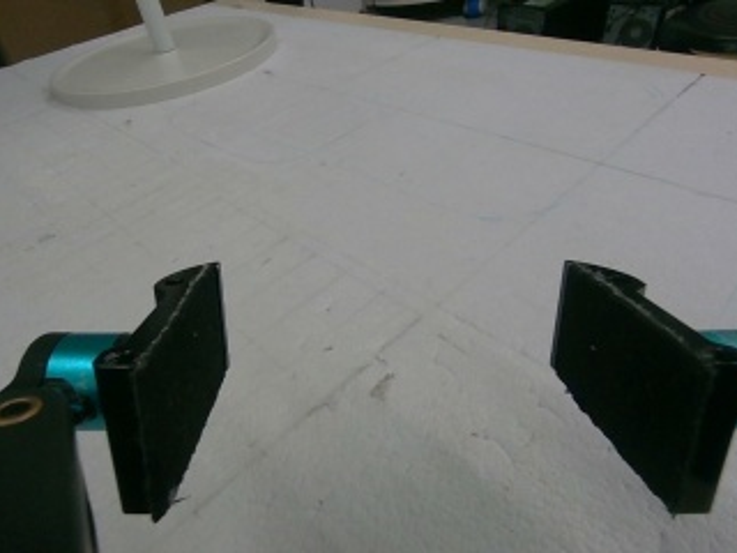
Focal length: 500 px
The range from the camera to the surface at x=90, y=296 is 20.6 cm.
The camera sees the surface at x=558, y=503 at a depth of 12.5 cm.
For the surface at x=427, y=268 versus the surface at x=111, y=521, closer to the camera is the surface at x=111, y=521.
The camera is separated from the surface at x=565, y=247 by 20.0 cm.
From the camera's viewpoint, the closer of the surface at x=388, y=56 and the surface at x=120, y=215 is the surface at x=120, y=215.
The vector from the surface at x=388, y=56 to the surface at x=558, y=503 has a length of 36.4 cm.
